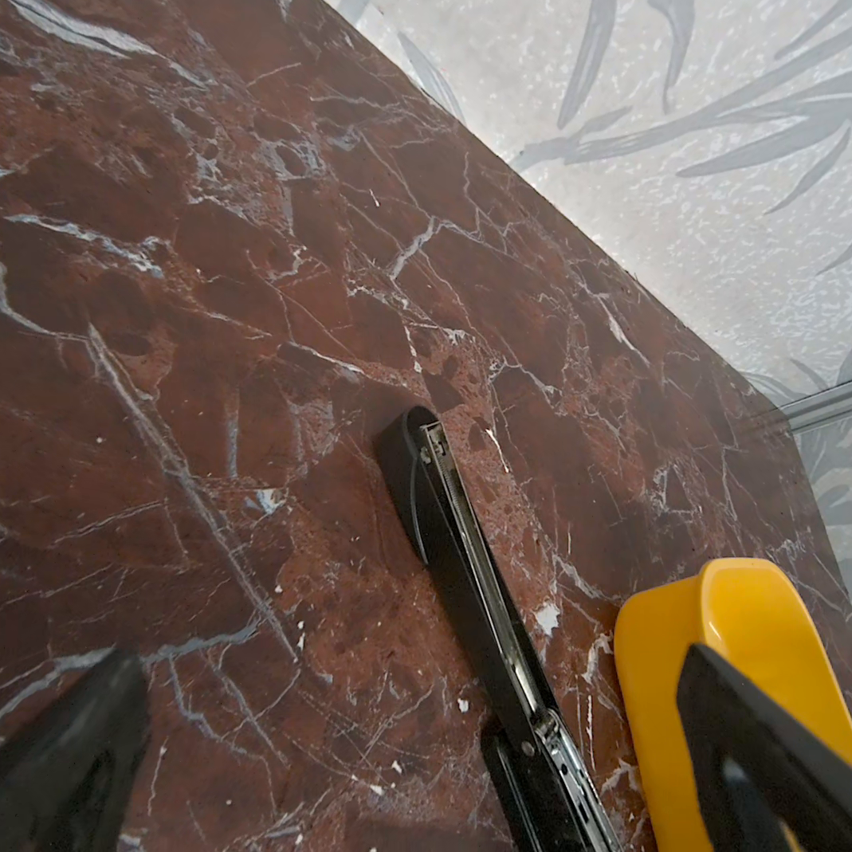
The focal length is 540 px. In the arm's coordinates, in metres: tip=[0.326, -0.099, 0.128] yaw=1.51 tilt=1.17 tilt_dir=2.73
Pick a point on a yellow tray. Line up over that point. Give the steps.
Yellow tray: at (735, 607)
Spot straight below the gripper: (169, 716)
Gap right in the picture ≈ 0.363 m
Gap up in the picture ≈ 0.067 m
Picture right, in the arm's axes = (cos(yaw), sin(yaw)) = (cos(1.51), sin(1.51)) = (0.061, 0.998)
Picture up, in the arm's axes = (-sin(yaw), cos(yaw)) = (-0.998, 0.061)
Move = gap right × picture right + gap up × picture up = 0.363 × (0.061, 0.998) + 0.067 × (-0.998, 0.061) = (-0.045, 0.366) m
Goal = tip + move = (0.326, -0.099) + (-0.045, 0.366) = (0.281, 0.267) m
Distance to move = √((-0.045)² + 0.366²) = 0.369 m
Lined up already (within 0.02 m)? 0.369 ≥ 0.02, so no
